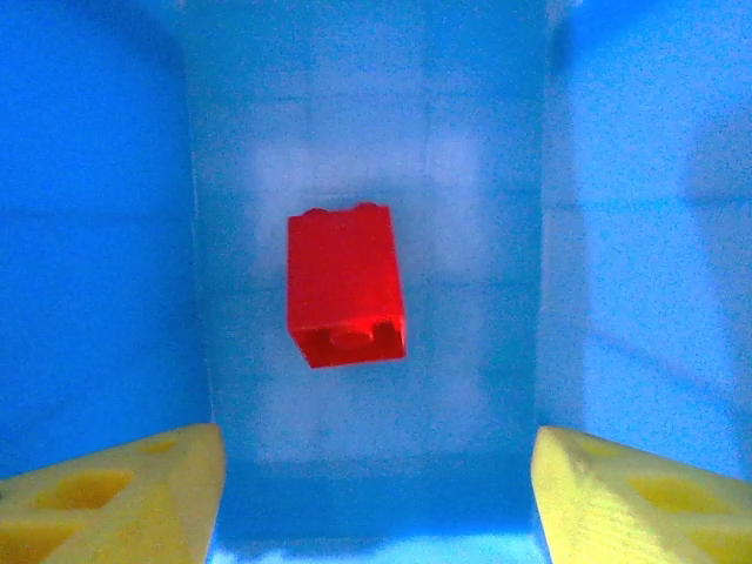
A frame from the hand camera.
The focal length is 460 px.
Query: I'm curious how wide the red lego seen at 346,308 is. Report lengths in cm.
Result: 3.2 centimetres
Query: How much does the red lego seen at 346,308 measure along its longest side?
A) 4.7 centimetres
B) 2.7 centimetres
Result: A)
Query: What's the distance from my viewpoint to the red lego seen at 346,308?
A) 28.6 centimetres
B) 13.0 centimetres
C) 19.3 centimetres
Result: B)
